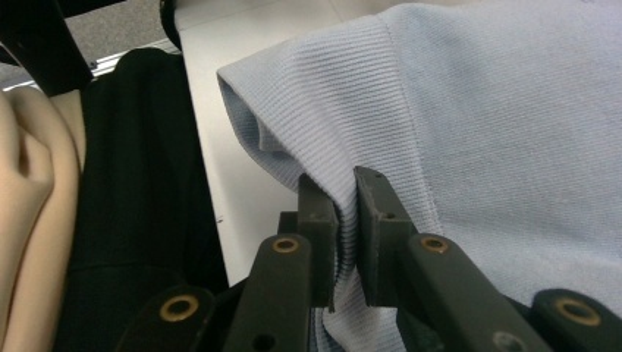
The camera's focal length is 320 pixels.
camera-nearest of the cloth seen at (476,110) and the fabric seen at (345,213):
the fabric
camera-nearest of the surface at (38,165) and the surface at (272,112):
the surface at (272,112)
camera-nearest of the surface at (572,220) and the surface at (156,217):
the surface at (572,220)
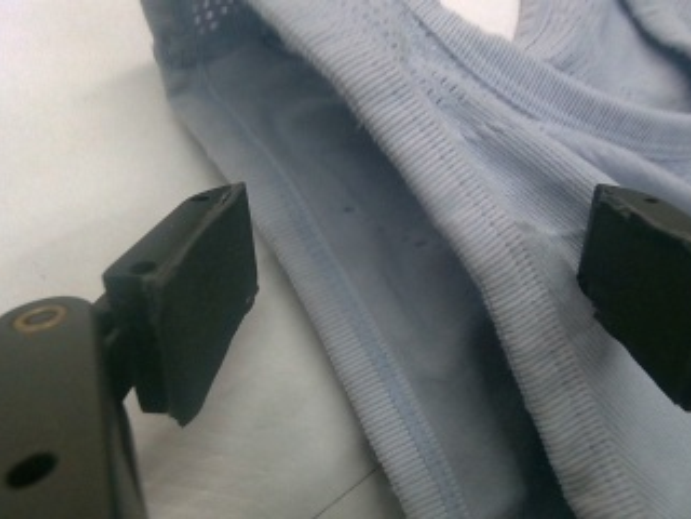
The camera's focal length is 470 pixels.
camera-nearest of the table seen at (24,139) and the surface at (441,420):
the surface at (441,420)
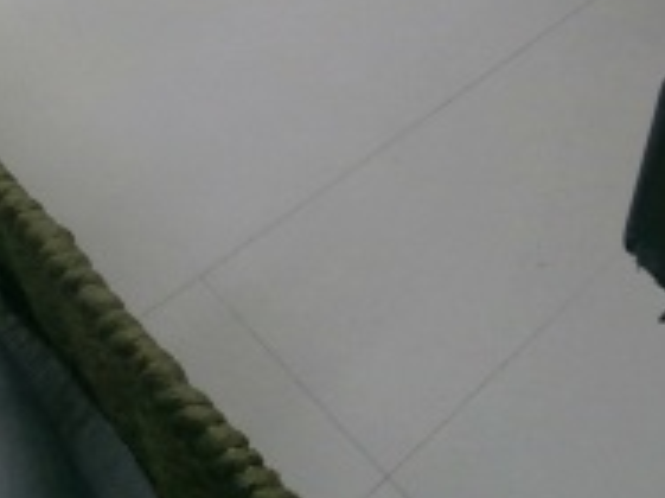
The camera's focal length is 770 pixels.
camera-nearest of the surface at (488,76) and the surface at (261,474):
the surface at (261,474)
